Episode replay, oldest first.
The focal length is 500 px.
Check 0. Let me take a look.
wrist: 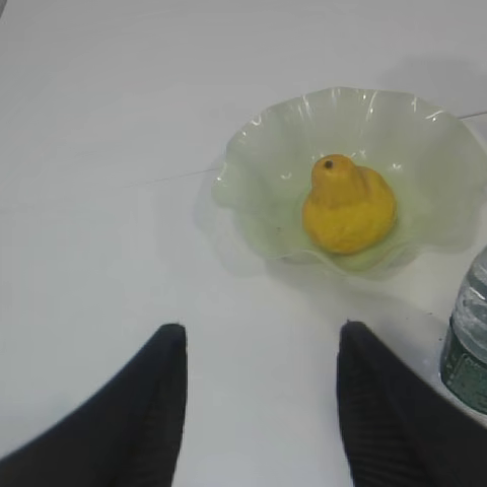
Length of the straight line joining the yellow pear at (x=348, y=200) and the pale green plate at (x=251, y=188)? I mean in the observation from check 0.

That's roughly 10.7 centimeters.

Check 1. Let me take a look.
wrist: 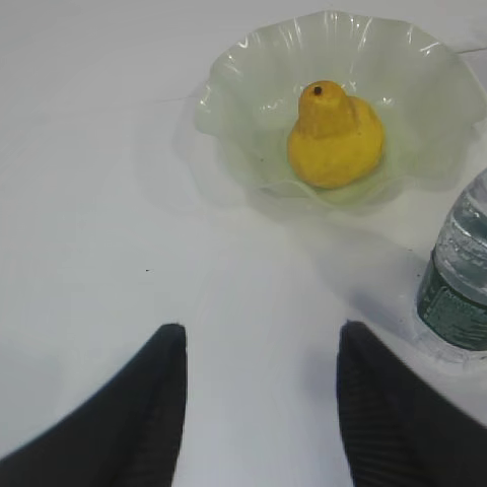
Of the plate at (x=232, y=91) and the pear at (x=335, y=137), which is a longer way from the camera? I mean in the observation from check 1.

The plate is further away.

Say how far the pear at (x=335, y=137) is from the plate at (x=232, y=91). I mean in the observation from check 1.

Around 11.7 centimeters.

